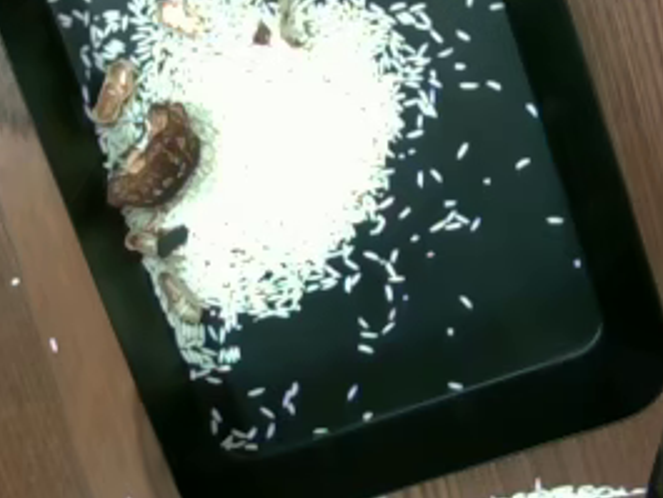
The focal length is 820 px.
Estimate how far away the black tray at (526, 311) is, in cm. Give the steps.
Actual size ~ 19.1 cm
Edges: (62, 191), (572, 27)
Size in pixels = sqrt((572 - 62)**2 + (191 - 27)**2) = 536 px
Distance from the camera = focal length * actual size / size in pixels = 820 * 19.1 / 536 = 29.2 cm
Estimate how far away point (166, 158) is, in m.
0.302
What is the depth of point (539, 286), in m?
0.322
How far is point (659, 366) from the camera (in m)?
0.289
